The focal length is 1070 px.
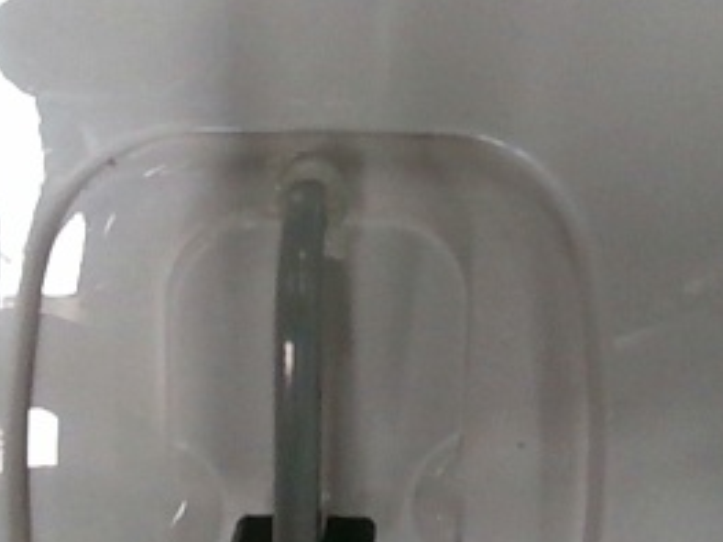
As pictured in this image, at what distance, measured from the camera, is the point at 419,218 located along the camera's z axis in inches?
8.07

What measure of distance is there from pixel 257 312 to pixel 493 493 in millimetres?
60

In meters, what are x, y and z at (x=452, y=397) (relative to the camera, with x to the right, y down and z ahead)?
(0.018, 0.024, 0.211)

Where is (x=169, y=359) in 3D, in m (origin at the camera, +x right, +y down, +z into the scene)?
(-0.037, 0.017, 0.206)

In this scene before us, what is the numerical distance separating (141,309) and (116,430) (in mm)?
24

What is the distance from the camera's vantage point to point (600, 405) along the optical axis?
213mm

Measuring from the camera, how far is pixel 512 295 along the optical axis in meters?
0.208

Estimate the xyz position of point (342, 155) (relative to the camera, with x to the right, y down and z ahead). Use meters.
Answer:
(-0.004, -0.022, 0.202)

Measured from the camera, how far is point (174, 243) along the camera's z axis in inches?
7.97

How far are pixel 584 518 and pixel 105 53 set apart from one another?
13.0cm

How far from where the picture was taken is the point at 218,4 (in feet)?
0.634

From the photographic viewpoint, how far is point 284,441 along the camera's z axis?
0.601 ft

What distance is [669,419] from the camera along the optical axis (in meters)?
0.215

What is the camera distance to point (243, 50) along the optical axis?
0.642 ft

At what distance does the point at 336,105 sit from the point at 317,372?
50 millimetres

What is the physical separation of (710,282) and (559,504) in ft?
0.175

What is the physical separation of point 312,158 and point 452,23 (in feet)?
0.120

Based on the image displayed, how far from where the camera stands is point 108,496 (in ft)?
0.690
